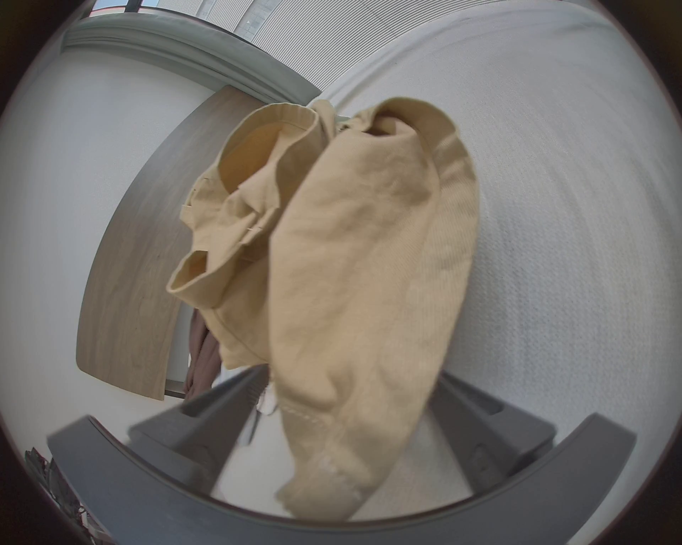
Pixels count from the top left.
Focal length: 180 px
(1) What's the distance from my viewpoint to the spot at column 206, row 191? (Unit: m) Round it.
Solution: 0.14 meters
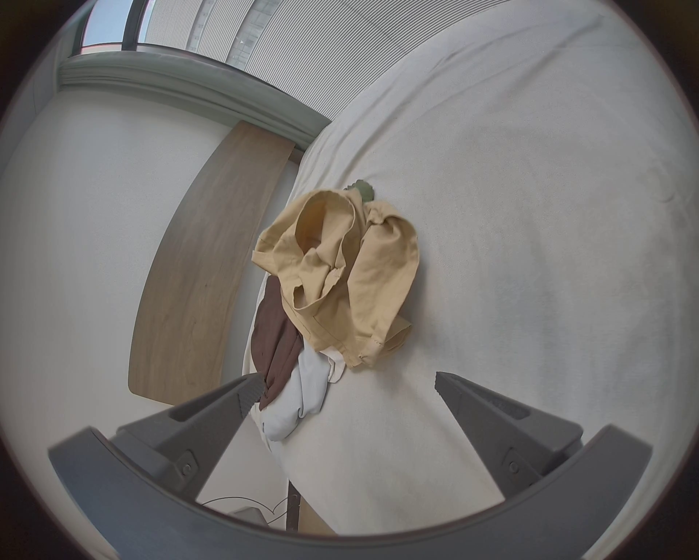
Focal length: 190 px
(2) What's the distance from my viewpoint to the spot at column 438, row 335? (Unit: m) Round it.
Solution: 0.17 meters
